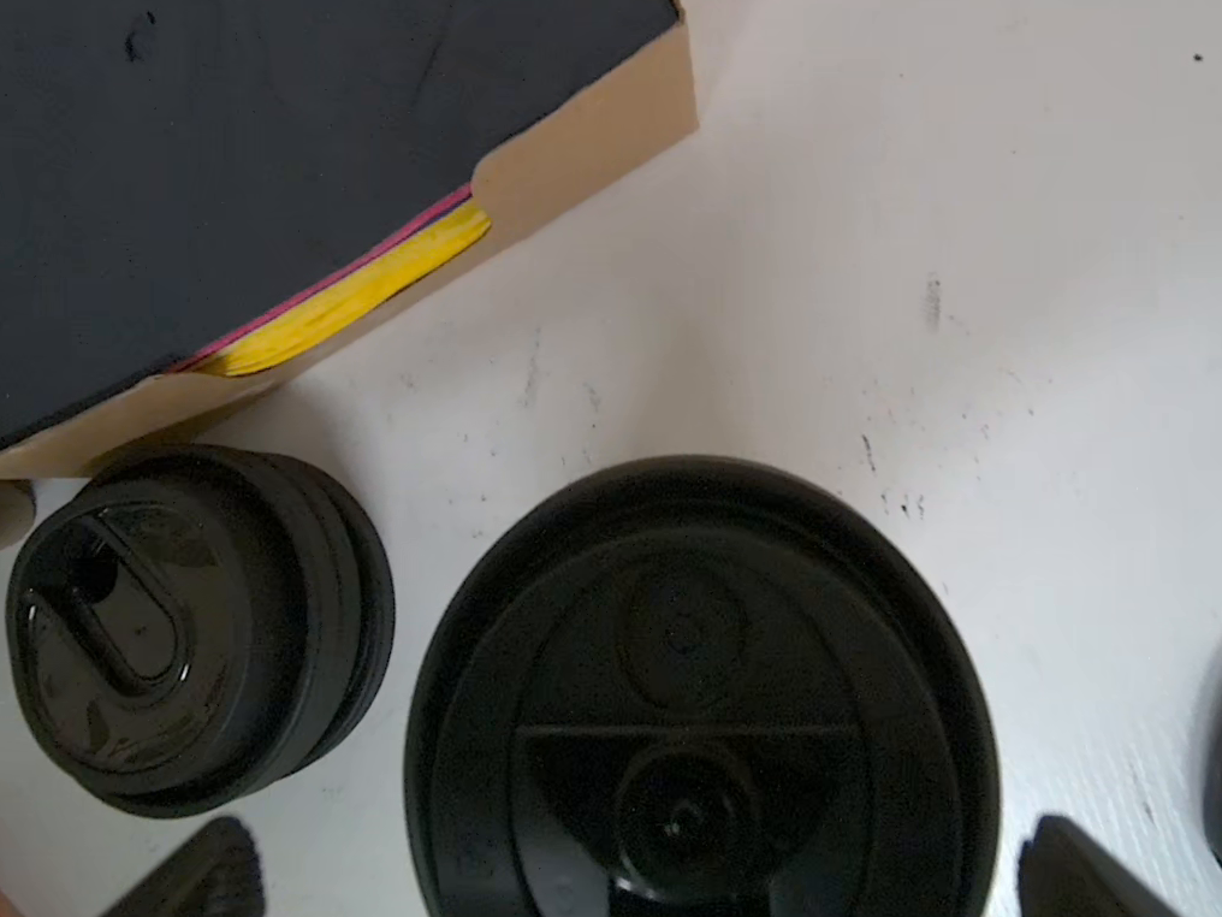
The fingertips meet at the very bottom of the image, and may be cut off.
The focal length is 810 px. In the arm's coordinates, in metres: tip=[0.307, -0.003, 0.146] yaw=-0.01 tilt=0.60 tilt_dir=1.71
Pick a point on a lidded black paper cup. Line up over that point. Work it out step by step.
Lidded black paper cup: at (700, 775)
Going straight down, the gripper lands at: (642, 835)
Offset right in the image ≈ 0.008 m
Offset up in the image ≈ 0.007 m
Image right, in the arm's axes = (cos(yaw), sin(yaw)) = (cos(-0.01), sin(-0.01)) = (1.000, -0.010)
Image up, in the arm's axes = (-sin(yaw), cos(yaw)) = (0.010, 1.000)
Move = offset right * image right + offset up * image up = 0.008 * (1.000, -0.010) + 0.007 * (0.010, 1.000) = (0.008, 0.007) m
Target = tip + move = (0.307, -0.003) + (0.008, 0.007) = (0.315, 0.004) m
Distance to move = sqrt(0.008^2 + 0.007^2) = 0.011 m
Lined up before the move (within 0.02 m)? 0.011 < 0.02, so yes
